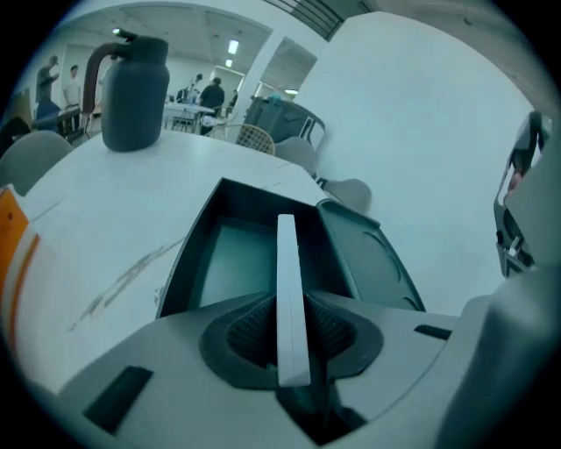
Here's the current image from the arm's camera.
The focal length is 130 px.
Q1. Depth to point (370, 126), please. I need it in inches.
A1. ~40 in.

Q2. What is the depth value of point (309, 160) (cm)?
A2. ~118 cm.

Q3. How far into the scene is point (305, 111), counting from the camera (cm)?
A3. ~107 cm.

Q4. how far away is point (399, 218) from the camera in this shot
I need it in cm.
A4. ~88 cm.

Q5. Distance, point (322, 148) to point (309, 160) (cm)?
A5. ~55 cm.

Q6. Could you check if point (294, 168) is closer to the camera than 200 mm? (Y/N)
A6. N.

